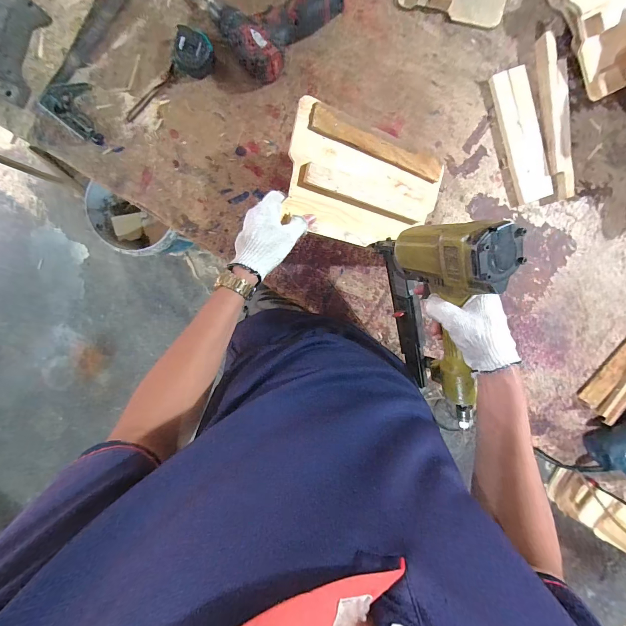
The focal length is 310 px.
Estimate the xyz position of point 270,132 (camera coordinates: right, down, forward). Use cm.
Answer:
(-7.7, -32.6, 55.9)

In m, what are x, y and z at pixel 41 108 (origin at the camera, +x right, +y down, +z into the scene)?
(-0.456, -0.344, 0.521)

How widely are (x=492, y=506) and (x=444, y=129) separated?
594 mm

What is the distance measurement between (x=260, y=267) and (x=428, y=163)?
14.17 inches

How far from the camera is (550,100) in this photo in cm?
53.7

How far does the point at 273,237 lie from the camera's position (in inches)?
16.47

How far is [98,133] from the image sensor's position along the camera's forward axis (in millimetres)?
536

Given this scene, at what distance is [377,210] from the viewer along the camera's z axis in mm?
525

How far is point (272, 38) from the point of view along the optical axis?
0.484m

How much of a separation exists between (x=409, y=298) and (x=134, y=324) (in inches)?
47.67

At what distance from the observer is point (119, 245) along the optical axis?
0.980 m

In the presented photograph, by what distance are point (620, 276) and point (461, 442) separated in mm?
454

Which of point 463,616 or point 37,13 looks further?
point 37,13

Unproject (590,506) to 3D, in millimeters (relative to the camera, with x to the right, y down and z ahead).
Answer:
(1091, 762, 1217)

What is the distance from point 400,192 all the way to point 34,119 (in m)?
0.641

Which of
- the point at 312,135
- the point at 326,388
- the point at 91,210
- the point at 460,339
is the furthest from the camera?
the point at 91,210

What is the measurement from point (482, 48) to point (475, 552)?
0.732m

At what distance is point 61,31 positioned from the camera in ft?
1.670

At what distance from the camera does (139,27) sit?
1.697 feet

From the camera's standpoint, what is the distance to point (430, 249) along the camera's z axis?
368 millimetres

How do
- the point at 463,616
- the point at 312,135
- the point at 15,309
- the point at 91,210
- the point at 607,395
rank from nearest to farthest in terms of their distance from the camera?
the point at 463,616
the point at 312,135
the point at 607,395
the point at 91,210
the point at 15,309

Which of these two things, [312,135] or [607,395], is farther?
[607,395]

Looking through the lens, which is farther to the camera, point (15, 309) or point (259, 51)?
point (15, 309)
